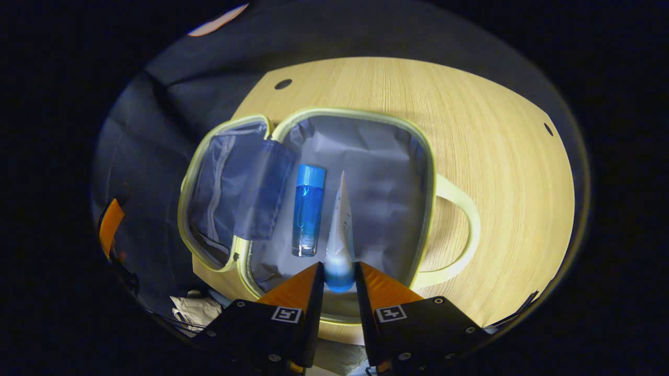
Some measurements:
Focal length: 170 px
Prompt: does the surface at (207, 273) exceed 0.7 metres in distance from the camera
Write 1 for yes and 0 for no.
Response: 0

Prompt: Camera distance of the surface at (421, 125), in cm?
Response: The surface at (421, 125) sits about 24.8 centimetres away.

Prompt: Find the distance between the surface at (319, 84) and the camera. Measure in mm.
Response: The depth is 329 millimetres.

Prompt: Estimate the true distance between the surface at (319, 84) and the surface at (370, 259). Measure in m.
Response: 0.431 metres or so.

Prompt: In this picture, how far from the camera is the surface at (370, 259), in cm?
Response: 21.4 centimetres.

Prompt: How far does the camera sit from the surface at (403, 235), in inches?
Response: 8.1 inches or so.

